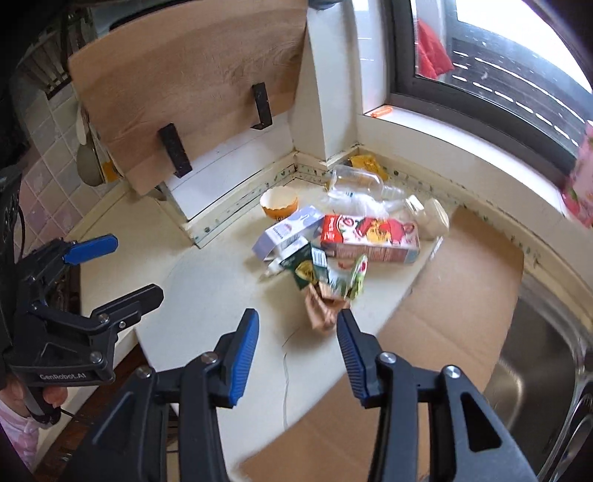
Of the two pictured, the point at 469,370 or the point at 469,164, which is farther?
the point at 469,164

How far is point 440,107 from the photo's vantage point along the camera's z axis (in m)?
0.323

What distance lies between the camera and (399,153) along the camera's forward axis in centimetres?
37.9

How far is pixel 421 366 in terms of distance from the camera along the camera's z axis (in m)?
0.205

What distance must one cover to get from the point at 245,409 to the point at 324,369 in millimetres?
105

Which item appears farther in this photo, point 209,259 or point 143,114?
point 209,259

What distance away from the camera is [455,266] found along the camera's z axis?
26.8 centimetres

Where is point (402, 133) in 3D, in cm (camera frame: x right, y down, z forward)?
(19.5, -22.5, 34.4)

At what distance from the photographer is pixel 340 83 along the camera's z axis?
1.020 ft

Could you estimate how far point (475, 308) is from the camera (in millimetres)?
227

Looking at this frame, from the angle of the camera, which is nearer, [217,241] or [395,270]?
[395,270]

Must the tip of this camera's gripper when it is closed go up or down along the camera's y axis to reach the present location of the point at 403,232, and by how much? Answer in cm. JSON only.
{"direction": "up", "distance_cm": 6.7}

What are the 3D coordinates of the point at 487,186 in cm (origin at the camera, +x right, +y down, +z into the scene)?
(32.8, -11.8, 27.6)

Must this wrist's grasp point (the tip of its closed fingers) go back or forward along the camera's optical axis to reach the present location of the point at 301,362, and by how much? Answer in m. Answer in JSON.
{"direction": "forward", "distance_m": 0.113}

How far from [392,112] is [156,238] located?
1.864 feet

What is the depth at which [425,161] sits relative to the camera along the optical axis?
1.142 ft

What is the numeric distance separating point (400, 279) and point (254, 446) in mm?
280

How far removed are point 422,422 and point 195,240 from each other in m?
0.433

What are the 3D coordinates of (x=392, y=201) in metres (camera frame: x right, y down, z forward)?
(0.153, -0.086, 0.336)

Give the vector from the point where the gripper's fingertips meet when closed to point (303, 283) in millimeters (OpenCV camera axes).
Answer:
(6, -2, 137)

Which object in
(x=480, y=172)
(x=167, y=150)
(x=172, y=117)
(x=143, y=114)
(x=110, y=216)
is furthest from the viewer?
(x=110, y=216)

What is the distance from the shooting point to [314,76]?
276 mm

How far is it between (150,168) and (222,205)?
16.3 centimetres

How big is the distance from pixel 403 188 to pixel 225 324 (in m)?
0.386

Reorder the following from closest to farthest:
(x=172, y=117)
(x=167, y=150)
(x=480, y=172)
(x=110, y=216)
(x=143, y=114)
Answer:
(x=143, y=114)
(x=172, y=117)
(x=167, y=150)
(x=480, y=172)
(x=110, y=216)

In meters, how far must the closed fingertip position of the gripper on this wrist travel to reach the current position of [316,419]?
0.153

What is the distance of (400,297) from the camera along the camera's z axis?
0.880 ft
